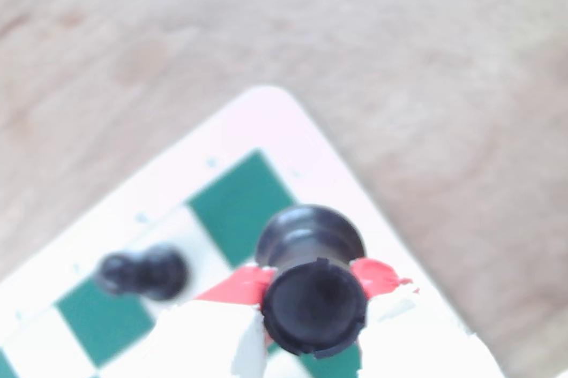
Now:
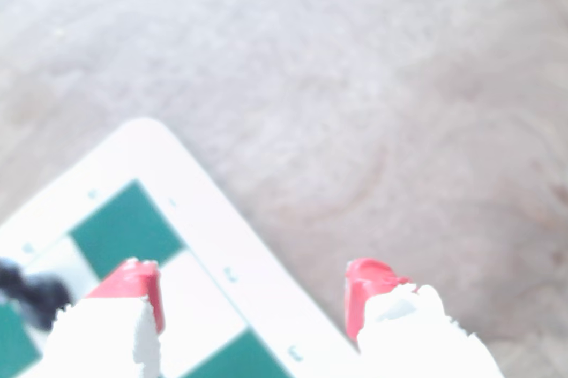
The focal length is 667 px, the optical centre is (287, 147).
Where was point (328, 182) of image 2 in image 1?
[447, 158]
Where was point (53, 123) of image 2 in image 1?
[163, 83]
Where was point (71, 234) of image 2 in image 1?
[189, 203]
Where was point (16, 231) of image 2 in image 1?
[128, 200]
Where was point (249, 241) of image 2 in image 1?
[376, 214]
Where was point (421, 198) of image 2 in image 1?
[529, 177]
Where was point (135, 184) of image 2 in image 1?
[257, 153]
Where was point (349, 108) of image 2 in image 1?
[466, 84]
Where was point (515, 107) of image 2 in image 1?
out of view
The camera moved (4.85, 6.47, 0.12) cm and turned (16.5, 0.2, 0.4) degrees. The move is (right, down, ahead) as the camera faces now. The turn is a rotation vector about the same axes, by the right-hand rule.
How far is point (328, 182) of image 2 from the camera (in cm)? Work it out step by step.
Same point in image 1: (447, 158)
Lens distortion: small
Without the rotation = (447, 158) rotated by (-16.5, -0.2, -0.4) degrees = (453, 355)
Parallax in y = 355 − 182 = 173 px
Pixels from centre = 355 − 147 = 208 px
Depth = (focal length × move down − pixels from centre × move ahead) ÷ parallax = (667 × 6.47 − 208 × 0.12) ÷ 173 = (4315.49 − 24.96) ÷ 173 = 4290.53 ÷ 173 = 24.8 cm
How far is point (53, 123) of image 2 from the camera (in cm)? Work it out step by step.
Same point in image 1: (163, 83)
Lens distortion: too large to triangulate
Depth by eye ≈ 27.9 cm
